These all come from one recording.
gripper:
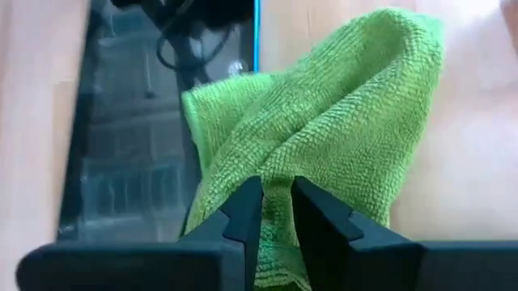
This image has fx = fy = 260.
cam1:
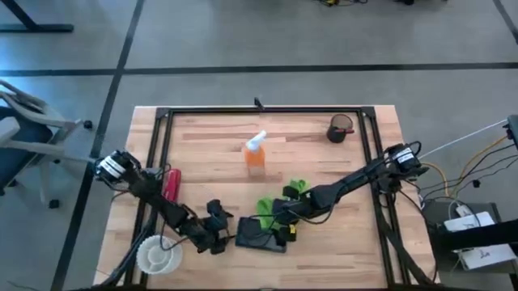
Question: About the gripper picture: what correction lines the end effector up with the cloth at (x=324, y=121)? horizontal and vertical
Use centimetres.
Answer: right by 1.5; up by 2.9

